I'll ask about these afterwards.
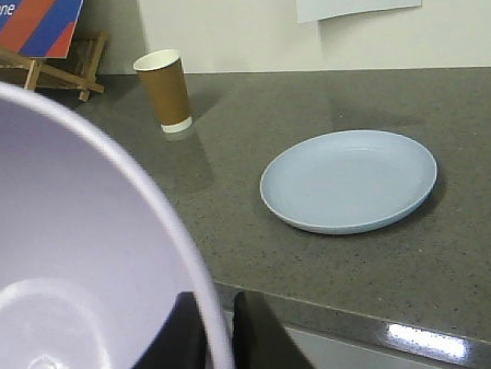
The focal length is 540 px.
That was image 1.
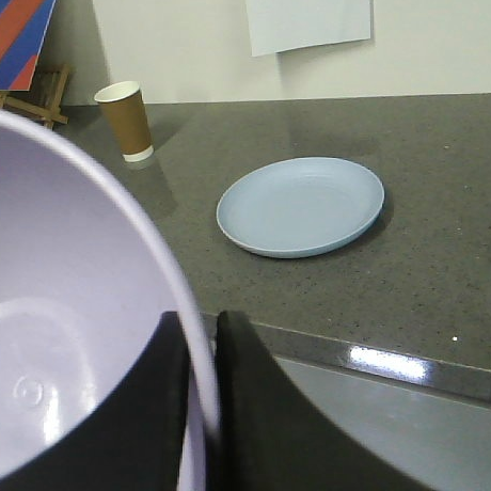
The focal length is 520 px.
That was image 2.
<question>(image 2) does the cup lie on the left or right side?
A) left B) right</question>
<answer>A</answer>
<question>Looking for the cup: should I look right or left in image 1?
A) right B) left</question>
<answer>B</answer>
